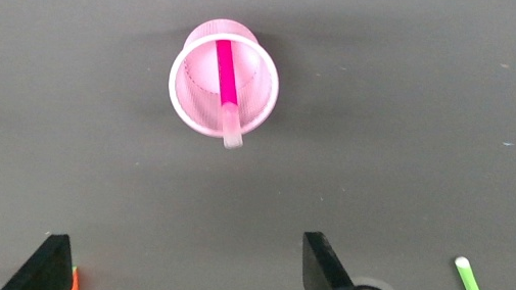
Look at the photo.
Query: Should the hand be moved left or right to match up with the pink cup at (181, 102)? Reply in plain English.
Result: To grasp the pink cup at (181, 102), the jaws have to slide left.
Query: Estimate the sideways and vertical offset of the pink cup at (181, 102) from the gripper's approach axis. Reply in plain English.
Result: To center the pink cup at (181, 102) on the tool axis, the gripper moves 17 millimeters left and 53 millimeters up.
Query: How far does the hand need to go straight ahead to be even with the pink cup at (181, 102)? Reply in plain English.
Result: Ignoring sideways offset, the pink cup at (181, 102) is ahead of the fingertips along the gripper's axis by 178 millimeters.
